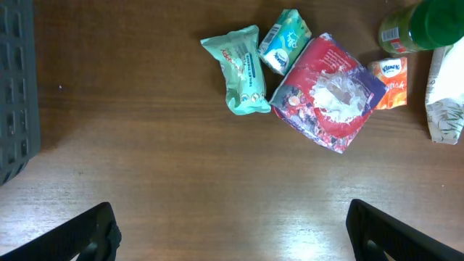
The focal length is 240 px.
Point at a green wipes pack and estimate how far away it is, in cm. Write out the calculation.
Position in the image: (233, 47)
Opposite edges: (229, 33), (251, 112)
Apparent size = sqrt((251 - 229)^2 + (112 - 33)^2) = 82 px
Actual size ≈ 11.4 cm
Depth = focal length * actual size / apparent size = 240 * 11.4 / 82 = 33.4 cm
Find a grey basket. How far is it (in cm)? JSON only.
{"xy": [19, 125], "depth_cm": 28.3}
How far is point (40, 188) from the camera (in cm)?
34.8
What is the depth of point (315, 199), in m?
0.416
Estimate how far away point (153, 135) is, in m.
0.358
